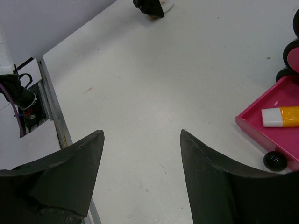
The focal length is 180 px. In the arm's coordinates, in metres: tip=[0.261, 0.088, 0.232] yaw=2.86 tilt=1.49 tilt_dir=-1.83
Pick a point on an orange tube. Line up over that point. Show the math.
Orange tube: at (285, 117)
Going straight down, the gripper lands at: (185, 190)
Gap right in the image ≈ 0.178 m
Gap up in the image ≈ 0.092 m
Image right, in the arm's axes = (cos(yaw), sin(yaw)) = (cos(2.86), sin(2.86)) = (-0.961, 0.278)
Image up, in the arm's axes = (-sin(yaw), cos(yaw)) = (-0.278, -0.961)
Move = gap right × image right + gap up × image up = 0.178 × (-0.961, 0.278) + 0.092 × (-0.278, -0.961) = (-0.197, -0.039) m
Target = tip + move = (0.261, 0.088) + (-0.197, -0.039) = (0.064, 0.049) m
Length of the move = √((-0.197)² + (-0.039)²) = 0.201 m
Lined up before the move (within 0.02 m)? 0.201 ≥ 0.02, so no
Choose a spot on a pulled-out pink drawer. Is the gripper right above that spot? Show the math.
Pulled-out pink drawer: at (261, 133)
Going straight down, the gripper lands at: (185, 190)
Gap right in the image ≈ 0.132 m
Gap up in the image ≈ 0.064 m
Image right, in the arm's axes = (cos(yaw), sin(yaw)) = (cos(2.86), sin(2.86)) = (-0.961, 0.278)
Image up, in the arm's axes = (-sin(yaw), cos(yaw)) = (-0.278, -0.961)
Move = gap right × image right + gap up × image up = 0.132 × (-0.961, 0.278) + 0.064 × (-0.278, -0.961) = (-0.145, -0.025) m
Target = tip + move = (0.261, 0.088) + (-0.145, -0.025) = (0.116, 0.063) m
Length of the move = √((-0.145)² + (-0.025)²) = 0.147 m
Lined up (within 0.02 m)? 0.147 ≥ 0.02, so no
